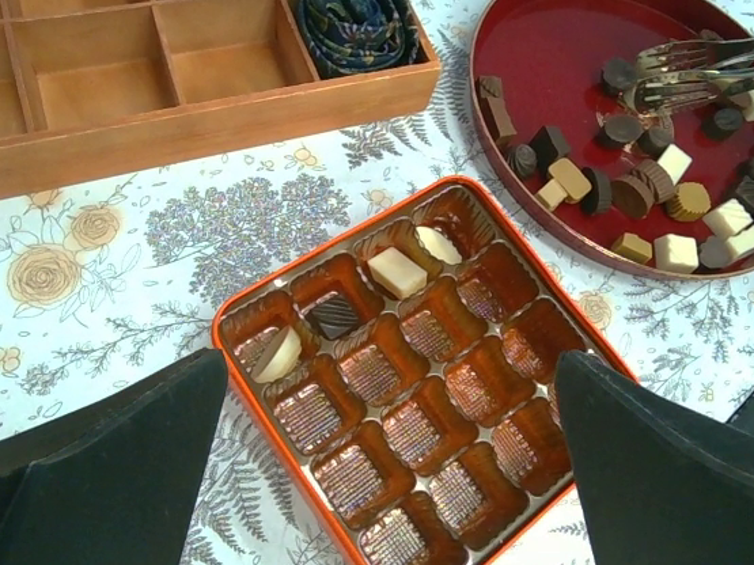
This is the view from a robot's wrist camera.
Input: Distance between end-effector fingertips and the orange tray at (406,418)? No need to be exact.
Output: Around 20 centimeters
Input: After a 20 centimeters push forward along its pointing axis, is the end effector still shy of the chocolate at (334,319)? Write 1 for yes and 0 for no.
Output: 0
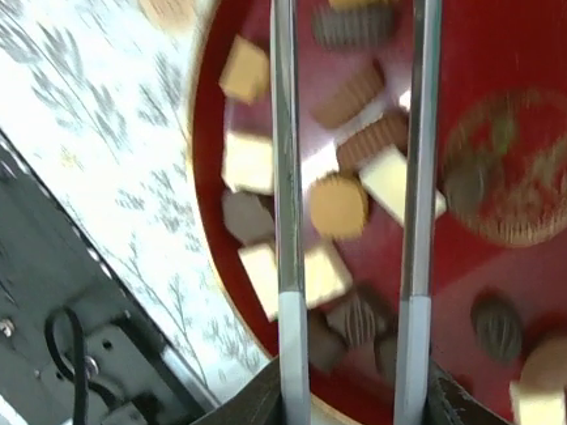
Input: Distance between end-effector fingertips and the chocolate at (497,322)? No need to be exact.
Output: Around 14 centimeters
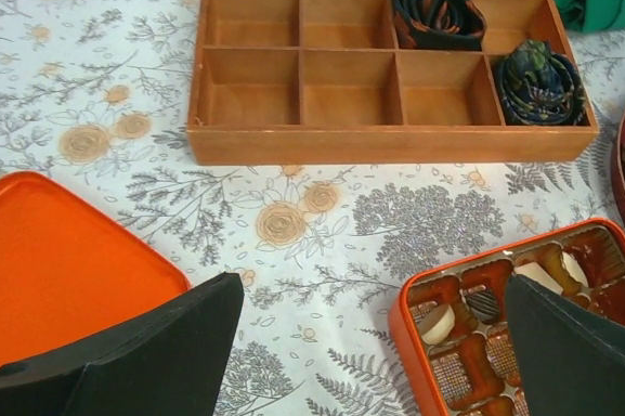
Input: Distance between end-effector fingertips and the orange tray at (38,274)? No need to be exact.
Output: Around 31 centimeters
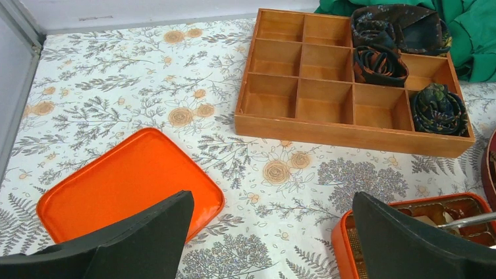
Input: Distance between end-effector fingertips and the orange tray at (145,170)? No need to be exact.
Output: Around 31 centimeters
